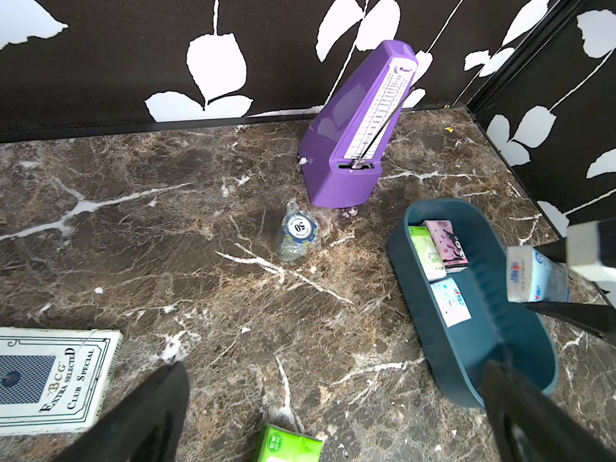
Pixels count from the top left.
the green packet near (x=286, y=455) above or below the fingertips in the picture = below
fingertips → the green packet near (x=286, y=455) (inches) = 8
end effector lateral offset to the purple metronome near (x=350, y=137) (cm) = right: 1
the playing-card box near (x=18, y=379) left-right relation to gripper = left
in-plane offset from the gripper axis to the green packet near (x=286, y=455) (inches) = left: 2, down: 8
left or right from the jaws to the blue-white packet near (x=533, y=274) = right
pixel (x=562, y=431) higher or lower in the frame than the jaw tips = lower
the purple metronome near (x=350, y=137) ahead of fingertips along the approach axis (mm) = 290
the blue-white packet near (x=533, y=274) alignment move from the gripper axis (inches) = right: 7, down: 4
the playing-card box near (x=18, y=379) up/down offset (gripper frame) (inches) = down: 4
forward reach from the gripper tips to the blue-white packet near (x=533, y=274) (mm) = 166
